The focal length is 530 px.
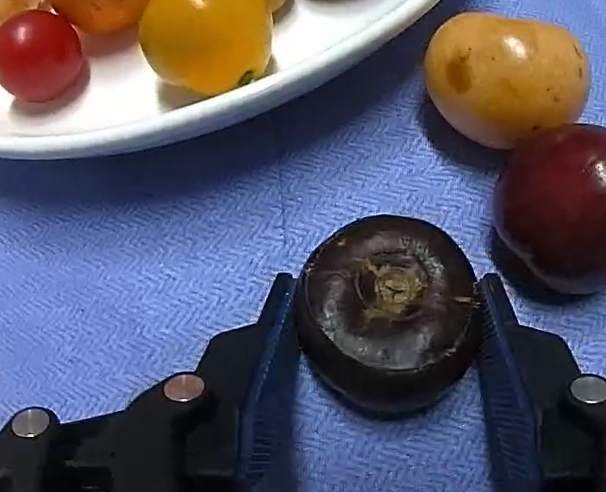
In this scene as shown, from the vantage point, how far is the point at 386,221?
118 mm

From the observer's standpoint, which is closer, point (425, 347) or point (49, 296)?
point (425, 347)

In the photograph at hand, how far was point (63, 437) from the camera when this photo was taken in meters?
0.080

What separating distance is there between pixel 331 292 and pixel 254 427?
36mm

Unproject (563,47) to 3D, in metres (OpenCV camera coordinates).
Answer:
(0.065, -0.049, 0.115)

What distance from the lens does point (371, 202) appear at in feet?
0.466

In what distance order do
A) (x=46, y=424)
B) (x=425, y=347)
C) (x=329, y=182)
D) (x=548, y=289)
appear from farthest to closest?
(x=329, y=182) > (x=548, y=289) > (x=425, y=347) > (x=46, y=424)

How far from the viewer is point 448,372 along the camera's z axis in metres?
0.104

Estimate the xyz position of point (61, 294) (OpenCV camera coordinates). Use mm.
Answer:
(-70, 16, 143)

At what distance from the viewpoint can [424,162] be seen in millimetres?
145

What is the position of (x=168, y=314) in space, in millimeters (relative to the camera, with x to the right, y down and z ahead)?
(-35, 19, 136)

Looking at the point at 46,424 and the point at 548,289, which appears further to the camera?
the point at 548,289

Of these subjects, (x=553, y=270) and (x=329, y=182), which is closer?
(x=553, y=270)

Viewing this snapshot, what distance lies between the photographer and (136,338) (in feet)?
0.440

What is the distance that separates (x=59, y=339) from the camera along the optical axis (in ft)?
0.449

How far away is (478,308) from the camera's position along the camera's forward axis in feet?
0.354

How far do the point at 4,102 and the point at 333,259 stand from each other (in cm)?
13.4

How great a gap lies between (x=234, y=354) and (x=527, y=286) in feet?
0.248

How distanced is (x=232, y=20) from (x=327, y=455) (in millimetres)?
109

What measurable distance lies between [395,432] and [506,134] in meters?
0.077

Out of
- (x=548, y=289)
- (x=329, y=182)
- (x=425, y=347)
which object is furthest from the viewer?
(x=329, y=182)

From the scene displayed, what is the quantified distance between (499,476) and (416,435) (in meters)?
0.022

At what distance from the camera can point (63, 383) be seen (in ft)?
0.432
